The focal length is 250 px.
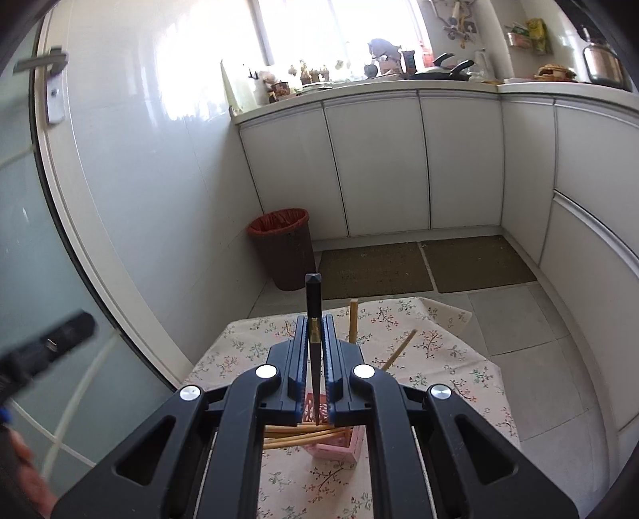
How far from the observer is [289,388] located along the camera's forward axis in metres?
0.074

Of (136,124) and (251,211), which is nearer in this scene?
(136,124)

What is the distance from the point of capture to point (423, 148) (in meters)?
0.890

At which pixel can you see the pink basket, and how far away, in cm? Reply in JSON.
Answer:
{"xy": [352, 443], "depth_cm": 21.2}

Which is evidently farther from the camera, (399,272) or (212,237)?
(399,272)

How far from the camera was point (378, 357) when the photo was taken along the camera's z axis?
40.7cm

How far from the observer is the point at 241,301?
960 millimetres

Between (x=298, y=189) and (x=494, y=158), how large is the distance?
94.3 centimetres

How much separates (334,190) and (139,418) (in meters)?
1.084

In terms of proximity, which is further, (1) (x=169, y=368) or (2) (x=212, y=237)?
(2) (x=212, y=237)

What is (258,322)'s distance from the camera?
0.547m

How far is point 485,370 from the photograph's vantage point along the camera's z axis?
0.317 m

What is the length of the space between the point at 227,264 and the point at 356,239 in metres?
0.638

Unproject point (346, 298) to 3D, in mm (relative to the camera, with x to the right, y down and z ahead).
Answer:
(123, 136, 963)

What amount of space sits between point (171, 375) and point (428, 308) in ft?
1.924

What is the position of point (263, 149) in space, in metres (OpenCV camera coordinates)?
(-0.234, -0.520, 1.018)

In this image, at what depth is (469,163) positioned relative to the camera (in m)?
0.871

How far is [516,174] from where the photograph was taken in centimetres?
74.0

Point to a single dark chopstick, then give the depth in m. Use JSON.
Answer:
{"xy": [312, 295], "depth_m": 0.113}
